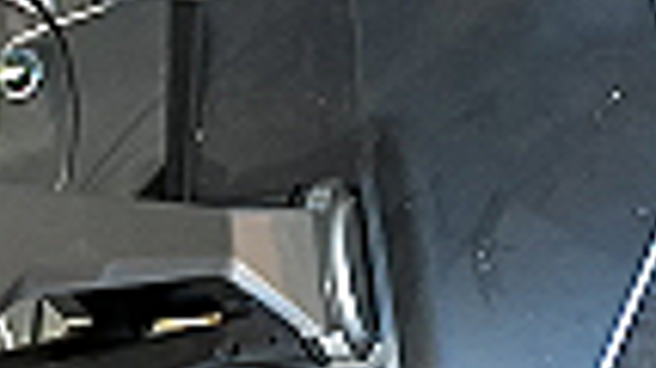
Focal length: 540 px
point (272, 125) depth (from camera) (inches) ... 20
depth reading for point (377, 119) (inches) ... 17
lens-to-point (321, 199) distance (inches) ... 14
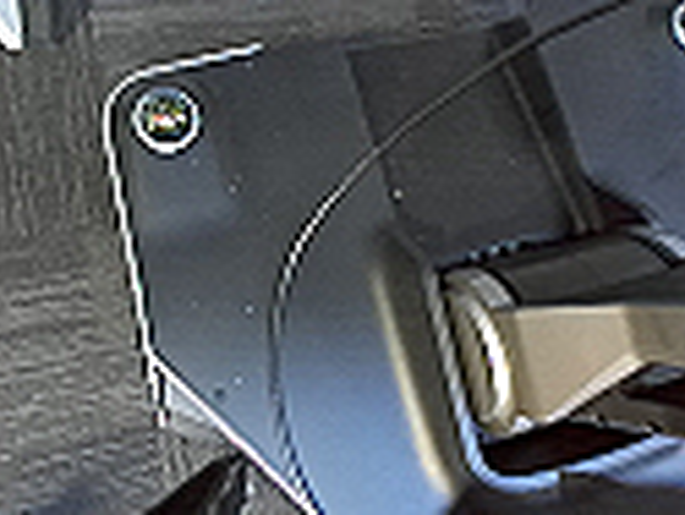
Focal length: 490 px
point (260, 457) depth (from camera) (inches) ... 15
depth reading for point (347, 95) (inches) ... 18
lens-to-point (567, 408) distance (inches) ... 12
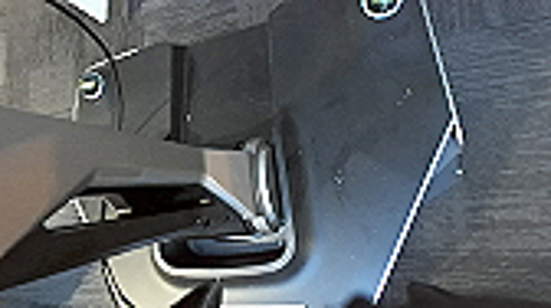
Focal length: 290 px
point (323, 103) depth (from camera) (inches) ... 16
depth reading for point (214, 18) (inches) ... 32
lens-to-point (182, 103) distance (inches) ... 21
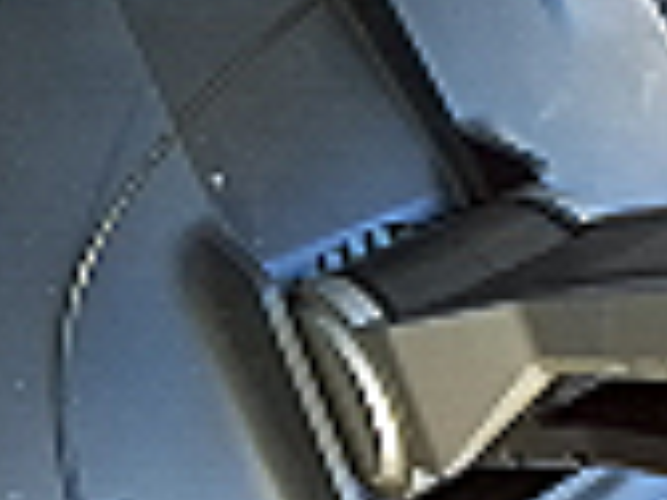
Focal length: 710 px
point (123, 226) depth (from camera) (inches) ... 16
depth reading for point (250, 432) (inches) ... 16
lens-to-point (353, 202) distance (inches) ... 19
